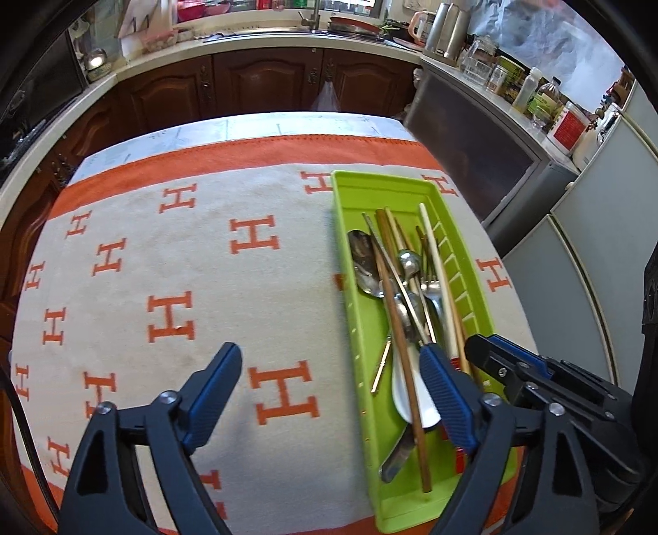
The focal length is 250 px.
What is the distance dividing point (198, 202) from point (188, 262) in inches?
3.22

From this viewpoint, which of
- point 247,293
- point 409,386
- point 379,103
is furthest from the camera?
point 379,103

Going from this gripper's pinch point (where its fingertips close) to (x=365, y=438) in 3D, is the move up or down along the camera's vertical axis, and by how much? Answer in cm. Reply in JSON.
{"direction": "down", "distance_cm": 7.3}

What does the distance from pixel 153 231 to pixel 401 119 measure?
1004 mm

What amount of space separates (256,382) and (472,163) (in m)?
0.753

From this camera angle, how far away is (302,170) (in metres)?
0.294

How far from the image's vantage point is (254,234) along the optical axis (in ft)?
0.783

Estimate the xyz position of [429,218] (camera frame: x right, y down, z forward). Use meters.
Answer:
(0.113, -0.067, 0.257)

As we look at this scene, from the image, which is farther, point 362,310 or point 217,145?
point 217,145

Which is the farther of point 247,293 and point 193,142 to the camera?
point 193,142

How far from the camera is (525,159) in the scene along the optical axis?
0.411 metres

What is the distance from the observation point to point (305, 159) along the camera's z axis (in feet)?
1.006

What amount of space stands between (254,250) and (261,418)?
0.483 ft

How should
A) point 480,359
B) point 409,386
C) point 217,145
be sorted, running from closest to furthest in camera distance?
point 480,359 < point 409,386 < point 217,145

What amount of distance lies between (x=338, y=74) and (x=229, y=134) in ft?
2.055

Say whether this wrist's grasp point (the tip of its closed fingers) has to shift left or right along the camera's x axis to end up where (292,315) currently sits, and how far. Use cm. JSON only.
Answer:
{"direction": "left", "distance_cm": 2.9}

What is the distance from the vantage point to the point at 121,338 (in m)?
0.167

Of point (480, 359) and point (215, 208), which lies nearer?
point (480, 359)

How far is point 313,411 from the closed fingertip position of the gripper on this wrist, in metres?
0.075

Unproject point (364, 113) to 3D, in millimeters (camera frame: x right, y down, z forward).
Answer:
(150, -658, 845)

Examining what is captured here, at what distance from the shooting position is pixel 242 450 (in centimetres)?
14.6

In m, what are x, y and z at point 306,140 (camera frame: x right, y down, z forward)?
(-0.030, -0.202, 0.330)

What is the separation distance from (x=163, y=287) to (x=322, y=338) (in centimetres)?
15.2

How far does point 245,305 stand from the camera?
7.96 inches

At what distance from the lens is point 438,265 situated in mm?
212

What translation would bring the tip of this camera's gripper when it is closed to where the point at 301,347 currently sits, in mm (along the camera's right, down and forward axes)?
(-20, 19, 62)

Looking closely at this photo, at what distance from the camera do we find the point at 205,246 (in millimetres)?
224
